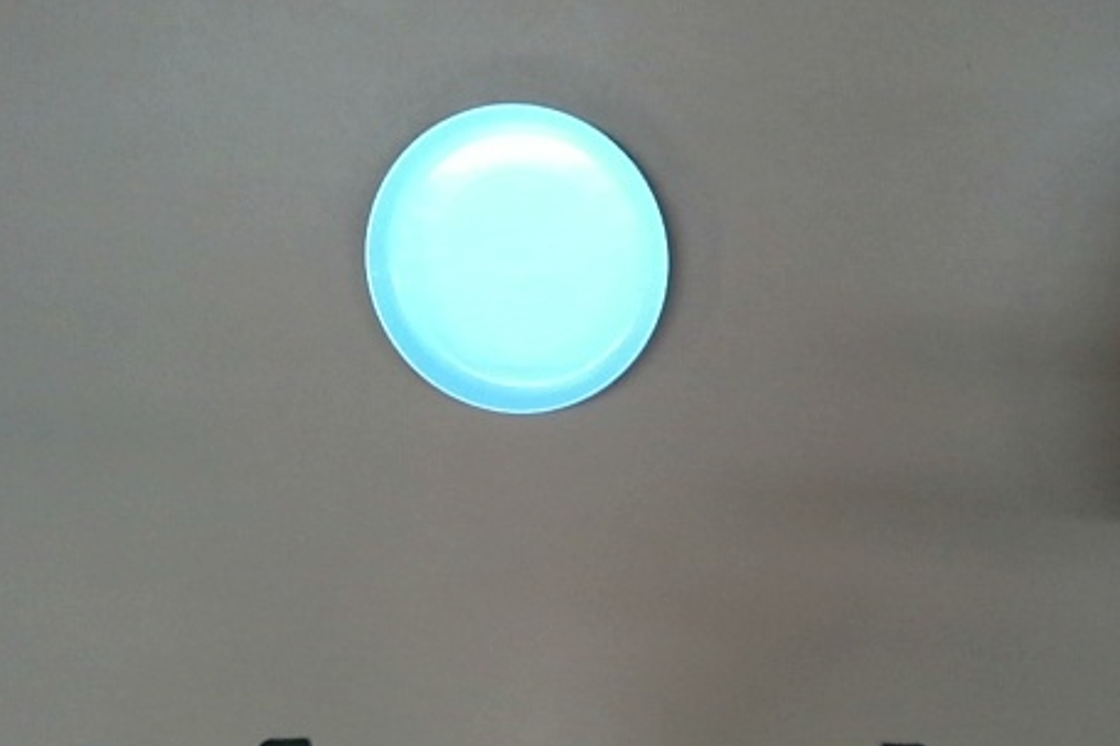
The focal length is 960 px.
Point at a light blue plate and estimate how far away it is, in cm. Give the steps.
Position in the image: (518, 242)
Opposite edges: (407, 148), (626, 368)
Size in pixels = √((626 − 407)² + (368 − 148)²) = 310 px
Real size ≈ 18.5 cm
Depth = focal length × real size / size in pixels = 960 × 18.5 / 310 = 57.3 cm
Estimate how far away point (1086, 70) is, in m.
0.549
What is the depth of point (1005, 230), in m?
0.574
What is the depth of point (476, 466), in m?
0.629
